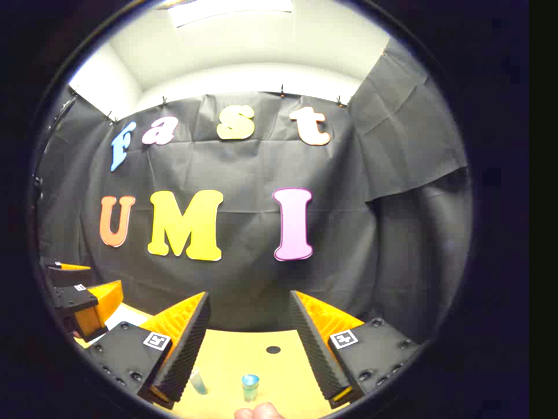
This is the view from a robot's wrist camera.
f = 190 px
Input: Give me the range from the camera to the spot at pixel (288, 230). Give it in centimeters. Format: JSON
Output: {"value_cm": 81.9}
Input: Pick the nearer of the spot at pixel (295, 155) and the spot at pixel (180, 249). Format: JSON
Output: {"value": "spot at pixel (180, 249)"}
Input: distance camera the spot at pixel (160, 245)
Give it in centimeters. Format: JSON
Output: {"value_cm": 74.5}
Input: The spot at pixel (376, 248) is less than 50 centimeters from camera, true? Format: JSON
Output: {"value": false}
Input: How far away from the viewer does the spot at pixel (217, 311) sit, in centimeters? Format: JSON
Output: {"value_cm": 72.8}
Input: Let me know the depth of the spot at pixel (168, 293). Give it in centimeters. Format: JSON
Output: {"value_cm": 71.2}
